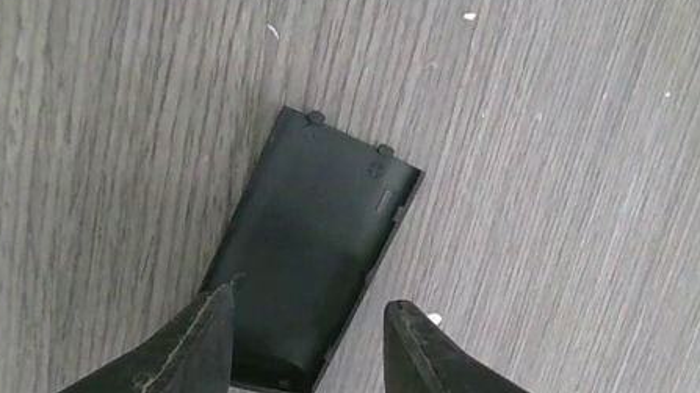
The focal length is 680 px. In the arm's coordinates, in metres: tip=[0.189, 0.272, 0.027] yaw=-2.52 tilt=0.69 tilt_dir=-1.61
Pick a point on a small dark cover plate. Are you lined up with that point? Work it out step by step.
Small dark cover plate: pixel (331, 187)
Going straight down, the gripper lands at: (281, 287)
Error right in the picture ≈ 0.012 m
Error up in the picture ≈ 0.023 m
Picture right, in the arm's axes = (cos(yaw), sin(yaw)) = (cos(-2.52), sin(-2.52)) = (-0.813, -0.582)
Picture up, in the arm's axes = (-sin(yaw), cos(yaw)) = (0.582, -0.813)
Move = error right × picture right + error up × picture up = 0.012 × (-0.813, -0.582) + 0.023 × (0.582, -0.813) = (0.004, -0.026) m
Target = tip + move = (0.189, 0.272) + (0.004, -0.026) = (0.193, 0.246) m
Length of the move = √(0.004² + (-0.026)²) = 0.026 m
Lined up (within 0.02 m)? 0.026 ≥ 0.02, so no
